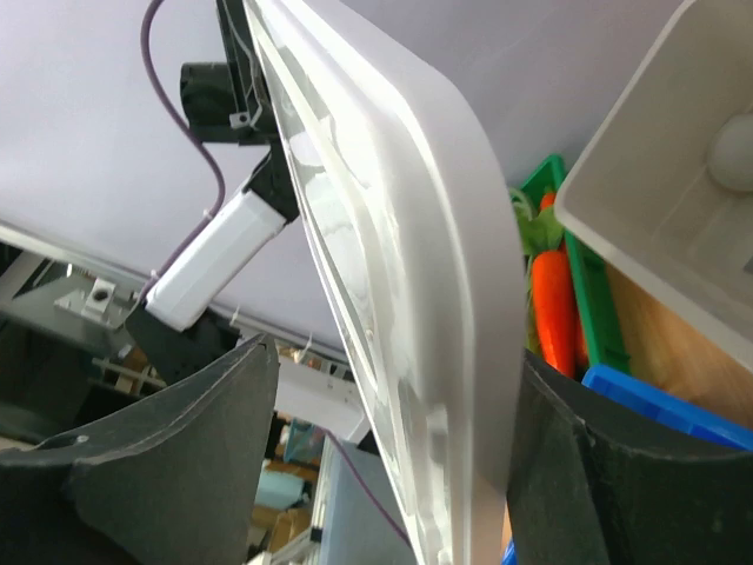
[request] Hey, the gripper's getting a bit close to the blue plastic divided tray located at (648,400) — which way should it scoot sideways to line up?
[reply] Right
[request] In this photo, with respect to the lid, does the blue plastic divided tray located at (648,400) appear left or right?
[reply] Right
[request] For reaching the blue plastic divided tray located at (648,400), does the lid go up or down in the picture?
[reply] Down
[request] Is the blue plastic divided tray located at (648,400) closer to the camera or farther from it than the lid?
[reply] Farther
